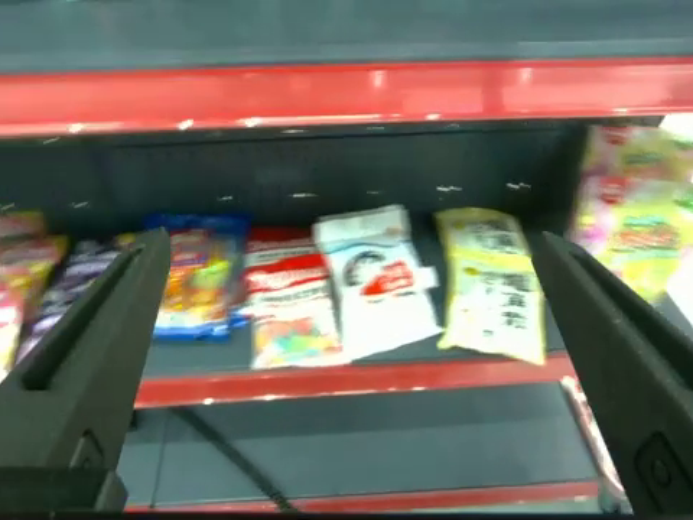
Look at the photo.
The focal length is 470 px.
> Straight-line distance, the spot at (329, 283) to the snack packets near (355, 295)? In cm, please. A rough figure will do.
4 cm
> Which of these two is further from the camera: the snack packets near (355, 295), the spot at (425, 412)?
the spot at (425, 412)
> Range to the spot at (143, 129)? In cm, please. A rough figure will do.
33 cm
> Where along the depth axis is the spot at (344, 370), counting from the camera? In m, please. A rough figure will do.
0.63 m
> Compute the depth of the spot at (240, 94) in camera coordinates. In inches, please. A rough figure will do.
13 in
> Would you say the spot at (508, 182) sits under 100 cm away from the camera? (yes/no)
yes
